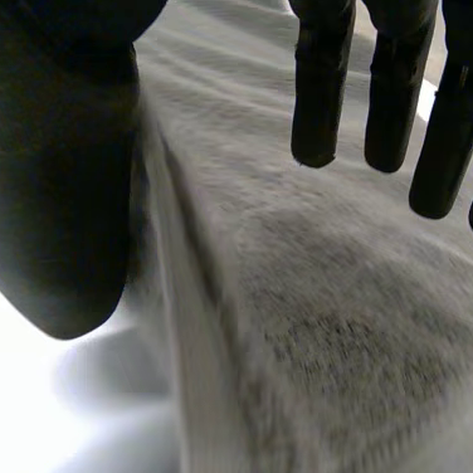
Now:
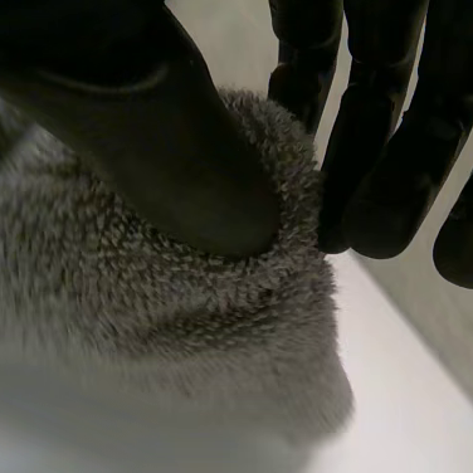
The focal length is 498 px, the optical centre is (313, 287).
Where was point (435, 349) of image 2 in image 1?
out of view
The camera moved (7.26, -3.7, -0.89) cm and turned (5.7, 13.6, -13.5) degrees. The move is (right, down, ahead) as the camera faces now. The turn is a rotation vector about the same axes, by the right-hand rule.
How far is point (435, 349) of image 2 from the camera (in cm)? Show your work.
Same point in image 1: out of view, so can't triangulate
Estimated depth ~ 62.9 cm
